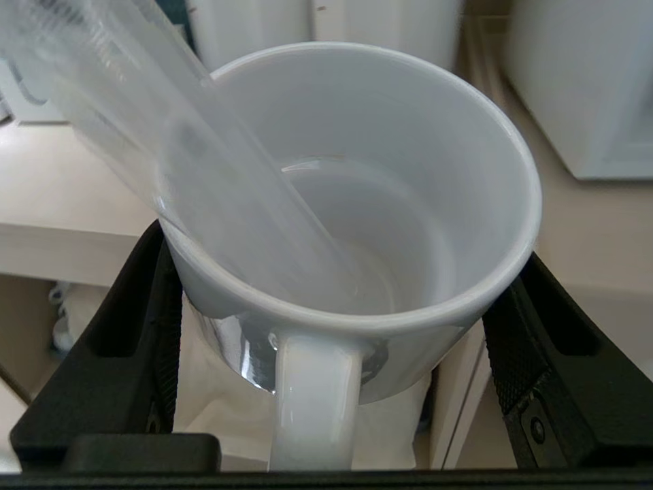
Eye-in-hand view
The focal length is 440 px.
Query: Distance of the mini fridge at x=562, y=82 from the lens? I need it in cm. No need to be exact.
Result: 50 cm
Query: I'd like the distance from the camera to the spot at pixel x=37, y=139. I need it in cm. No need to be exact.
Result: 65 cm
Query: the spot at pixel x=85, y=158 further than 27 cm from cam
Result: yes
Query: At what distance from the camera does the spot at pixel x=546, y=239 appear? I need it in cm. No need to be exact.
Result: 43 cm
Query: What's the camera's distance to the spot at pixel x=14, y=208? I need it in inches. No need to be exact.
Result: 20 in
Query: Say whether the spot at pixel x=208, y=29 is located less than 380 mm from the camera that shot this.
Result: no
